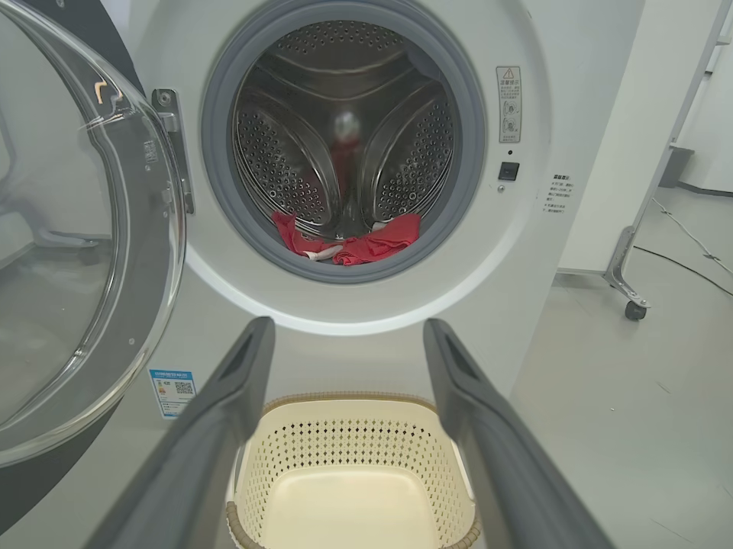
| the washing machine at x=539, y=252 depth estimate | 49.4 centimetres |
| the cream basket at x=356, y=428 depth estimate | 56.7 centimetres |
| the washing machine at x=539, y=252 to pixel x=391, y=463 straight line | 39.5 centimetres |
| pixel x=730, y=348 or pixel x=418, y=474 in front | pixel x=418, y=474 |
